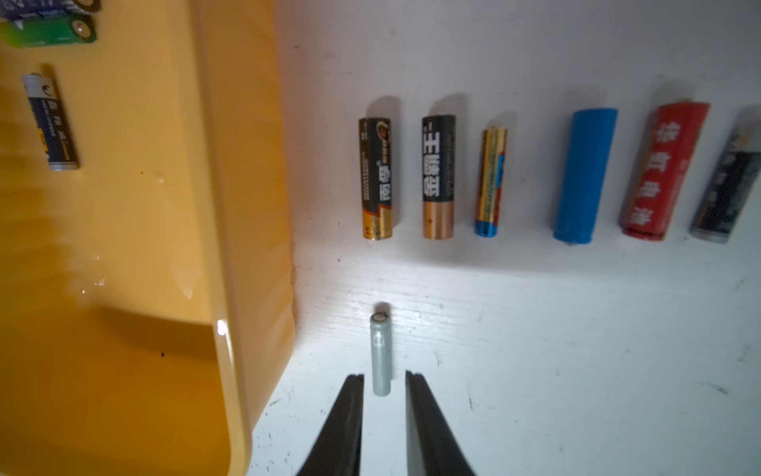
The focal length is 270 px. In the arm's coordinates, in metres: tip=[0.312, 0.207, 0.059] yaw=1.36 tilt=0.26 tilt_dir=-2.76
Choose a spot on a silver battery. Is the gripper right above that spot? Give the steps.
Silver battery: pixel (381, 355)
Spot straight below the gripper: (393, 320)
Offset right in the image: about -0.006 m
Offset up in the image: about -0.017 m
Image right, in the arm's axes = (cos(yaw), sin(yaw)) = (cos(1.36), sin(1.36)) = (0.209, 0.978)
Image up, in the arm's axes = (-sin(yaw), cos(yaw)) = (-0.978, 0.209)
Move = offset right * image right + offset up * image up = -0.006 * (0.209, 0.978) + (-0.017) * (-0.978, 0.209) = (0.015, -0.009) m
Goal = tip + move = (0.312, 0.207) + (0.015, -0.009) = (0.327, 0.198) m
Length of the move = sqrt(0.015^2 + (-0.009)^2) = 0.017 m
Lined up (within 0.02 m)? 0.017 < 0.02, so yes
